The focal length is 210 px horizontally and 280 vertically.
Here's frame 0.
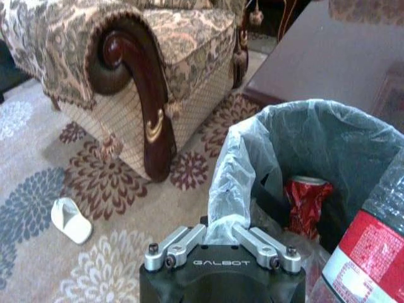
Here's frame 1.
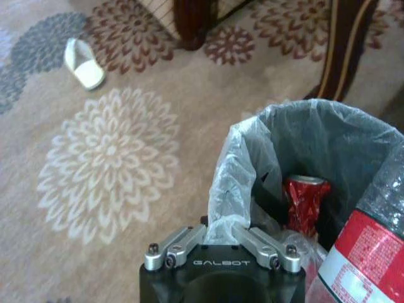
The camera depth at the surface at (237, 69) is 0.84 m.
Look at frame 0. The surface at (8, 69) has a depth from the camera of 1.88 m.
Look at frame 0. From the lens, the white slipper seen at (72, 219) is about 1.05 m away.
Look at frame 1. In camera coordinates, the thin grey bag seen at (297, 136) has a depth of 0.25 m.
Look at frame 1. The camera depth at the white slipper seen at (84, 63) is 0.88 m.
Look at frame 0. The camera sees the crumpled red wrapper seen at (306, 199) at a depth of 0.28 m.
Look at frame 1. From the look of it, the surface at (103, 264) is 0.53 m from the camera.
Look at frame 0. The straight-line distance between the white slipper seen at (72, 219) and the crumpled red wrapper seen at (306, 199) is 1.14 m.
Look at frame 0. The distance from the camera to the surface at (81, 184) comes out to 1.21 m.
